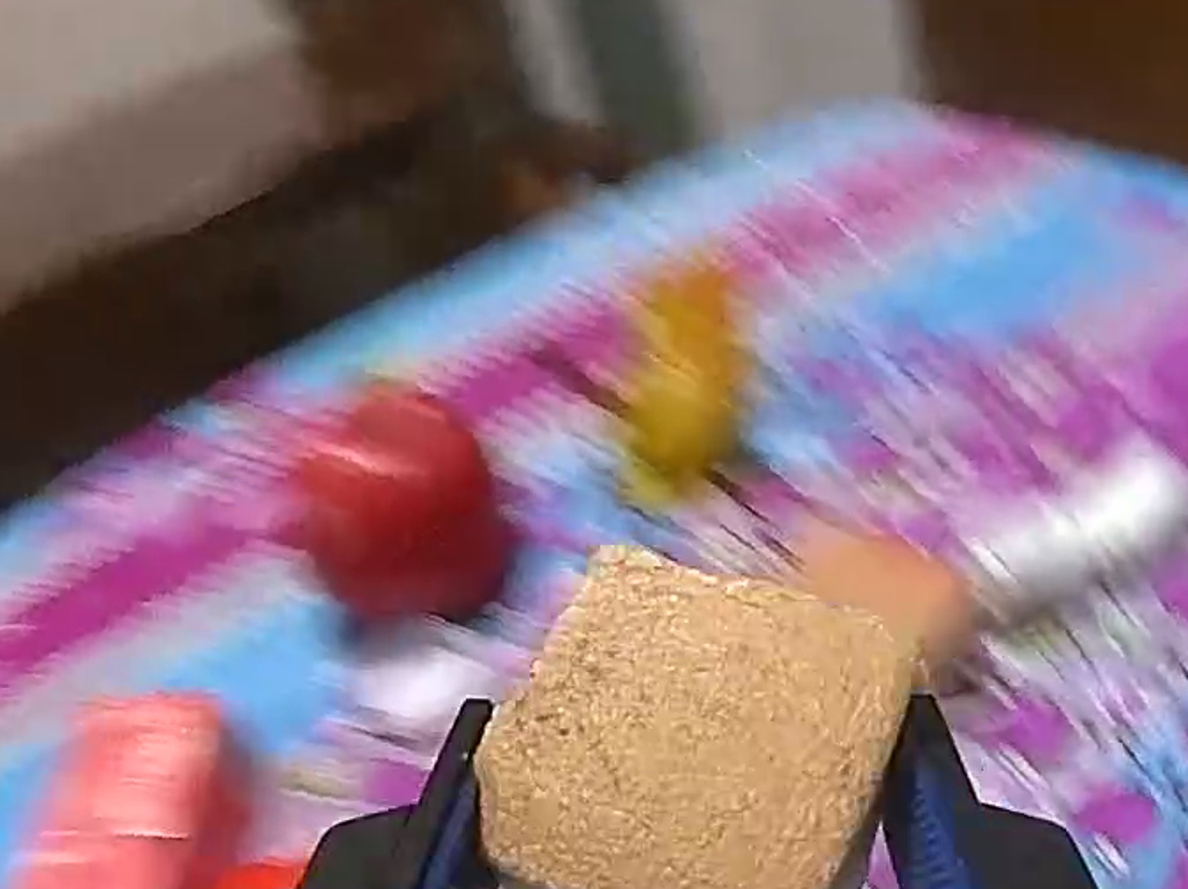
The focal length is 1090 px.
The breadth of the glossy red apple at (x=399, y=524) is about 2.5in.
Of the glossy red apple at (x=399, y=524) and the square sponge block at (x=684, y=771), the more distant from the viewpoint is the glossy red apple.
